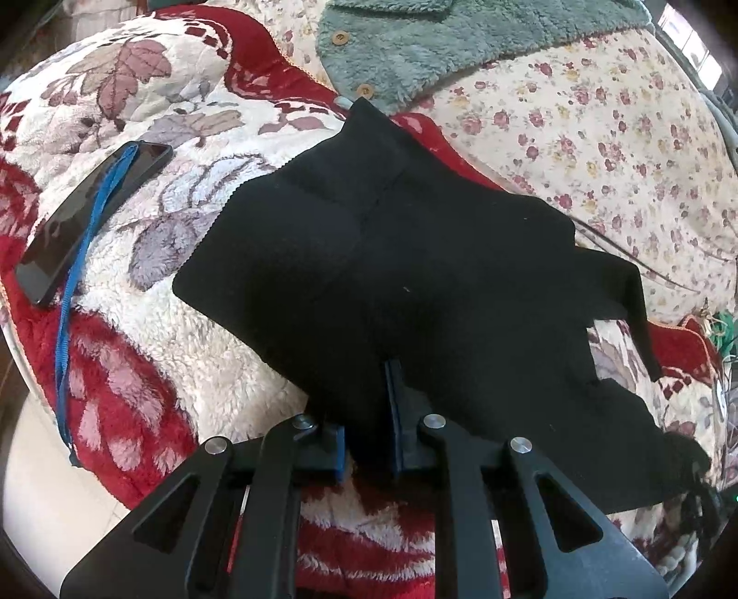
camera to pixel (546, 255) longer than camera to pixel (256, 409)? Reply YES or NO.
YES
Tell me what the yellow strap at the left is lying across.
The strap is blue rather than yellow, and it lies across a dark phone and the blanket.
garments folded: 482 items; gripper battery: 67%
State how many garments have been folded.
482 items
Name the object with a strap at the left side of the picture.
A black smartphone
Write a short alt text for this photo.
A robotic gripper reaches toward a black garment lying on a patterned red and white blanket.
